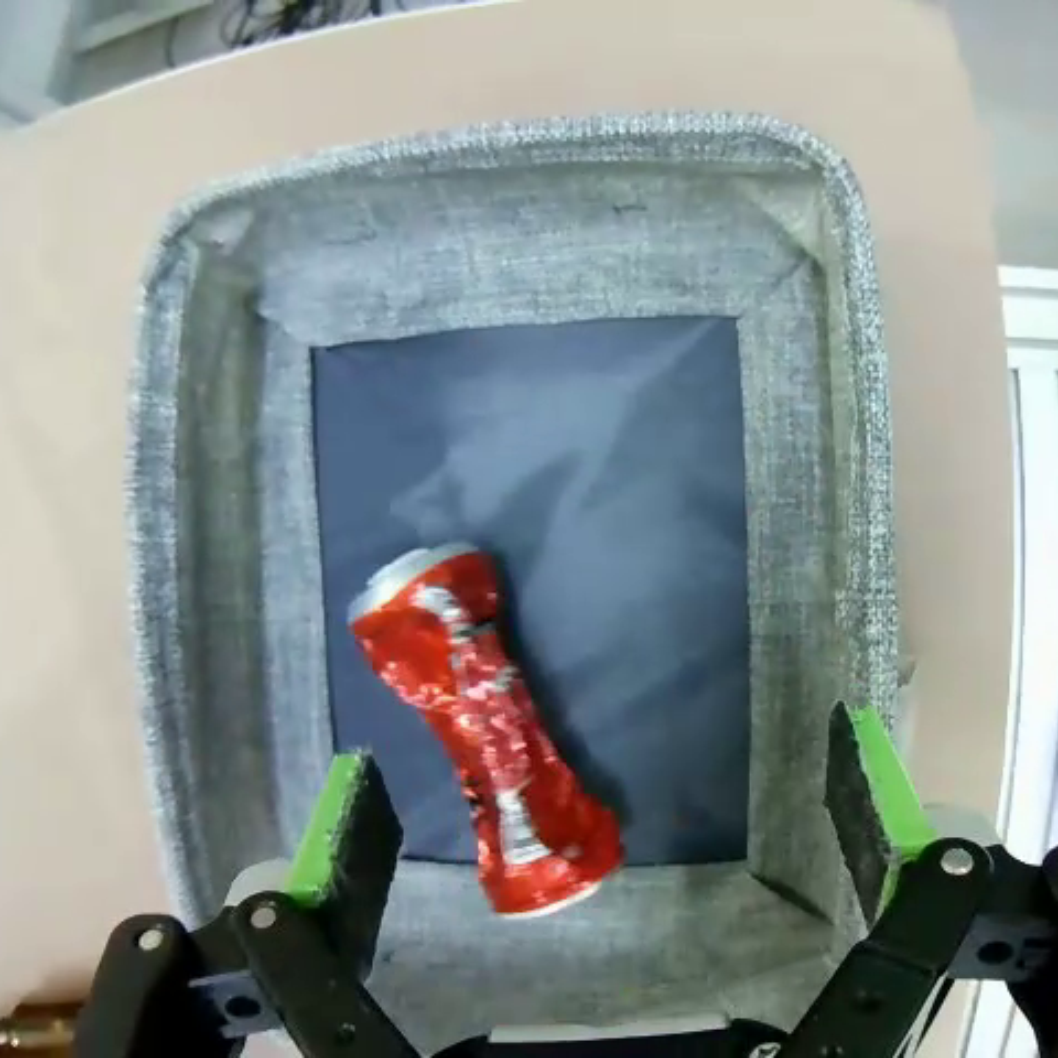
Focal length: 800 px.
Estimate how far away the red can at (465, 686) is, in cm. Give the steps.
Real span ≈ 12.3 cm
Edges: (403, 555), (568, 901)
Span in the image = √((568 − 403)² + (901 − 555)²) = 383 px
Distance from the camera = focal length × real span / span in the image = 800 × 12.3 / 383 = 25.7 cm
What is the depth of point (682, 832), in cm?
28.2
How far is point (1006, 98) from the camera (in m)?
1.004
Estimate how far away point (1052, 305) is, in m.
0.393
